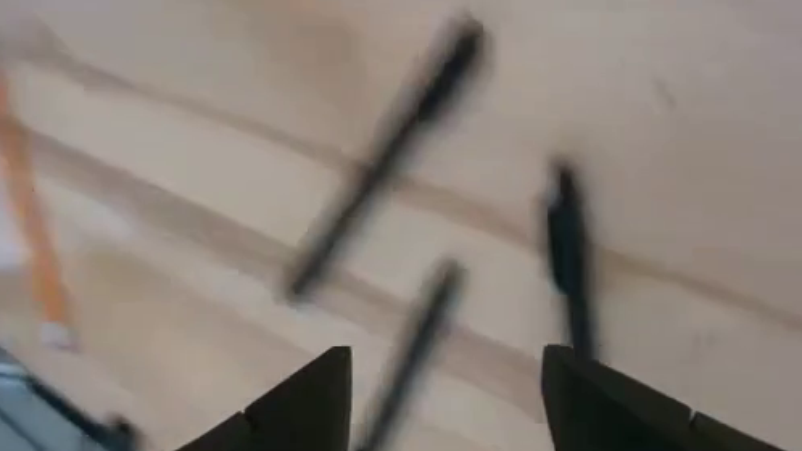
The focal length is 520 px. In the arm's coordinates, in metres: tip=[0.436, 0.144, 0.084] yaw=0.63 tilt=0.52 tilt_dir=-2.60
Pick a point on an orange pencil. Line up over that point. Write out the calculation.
Orange pencil: pixel (8, 136)
Where the gripper would land: (550, 264)
Offset right in the image: about -0.334 m
Offset up in the image: about 0.037 m
Image right, in the arm's axes = (cos(yaw), sin(yaw)) = (cos(0.63), sin(0.63)) = (0.808, 0.589)
Image up, in the arm's axes = (-sin(yaw), cos(yaw)) = (-0.589, 0.808)
Move = offset right * image right + offset up * image up = -0.334 * (0.808, 0.589) + 0.037 * (-0.589, 0.808) = (-0.292, -0.167) m
Goal = tip + move = (0.436, 0.144) + (-0.292, -0.167) = (0.144, -0.023) m
Distance to move = sqrt((-0.292)^2 + (-0.167)^2) = 0.336 m
Lined up before the move (within 0.02 m)? 0.336 >= 0.02, so no
